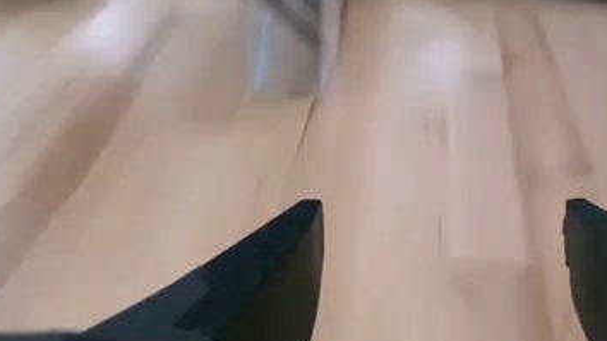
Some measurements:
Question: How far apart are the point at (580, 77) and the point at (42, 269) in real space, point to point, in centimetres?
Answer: My estimate is 37.7 cm.

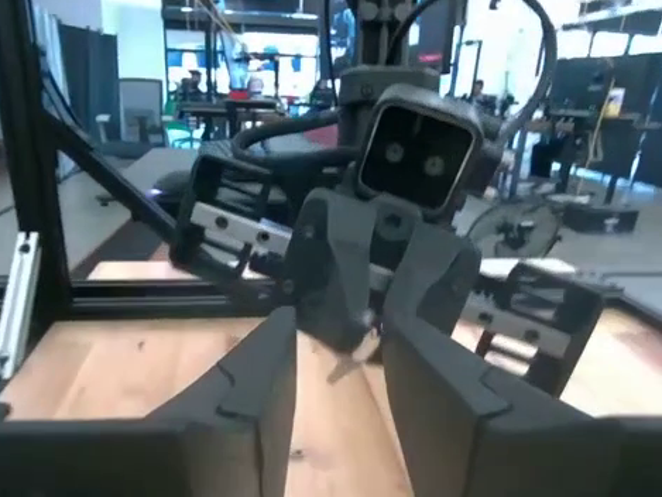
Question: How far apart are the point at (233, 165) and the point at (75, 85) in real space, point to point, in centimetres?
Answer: My estimate is 498.3 cm.

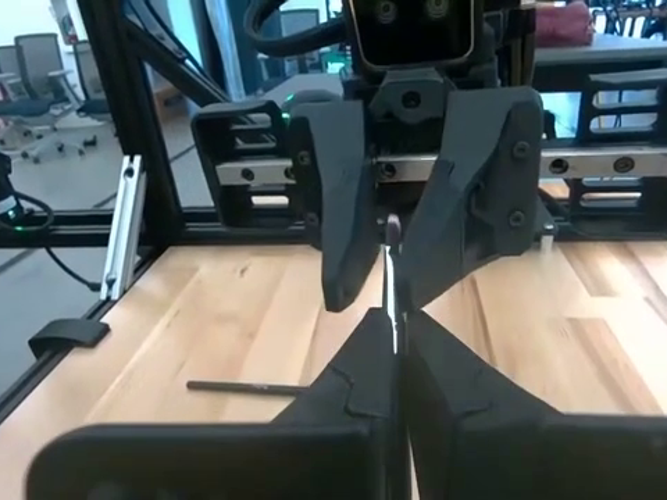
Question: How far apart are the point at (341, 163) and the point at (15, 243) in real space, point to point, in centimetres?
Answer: My estimate is 56.6 cm.

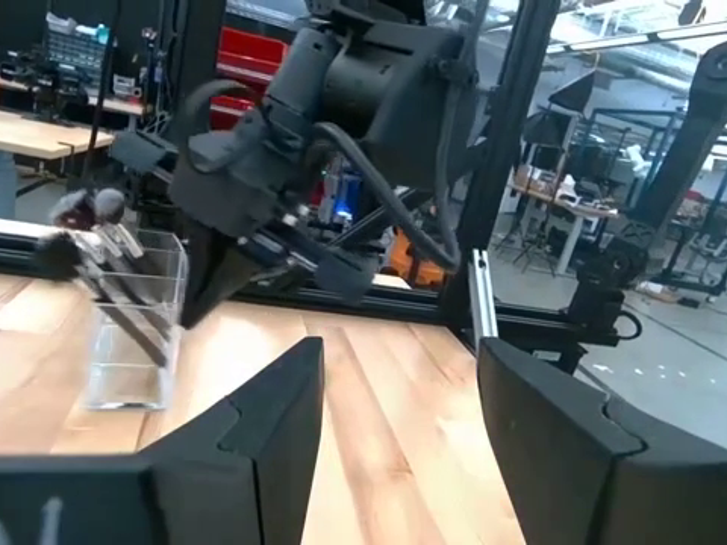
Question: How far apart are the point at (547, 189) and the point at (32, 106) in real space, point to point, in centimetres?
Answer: My estimate is 401.6 cm.

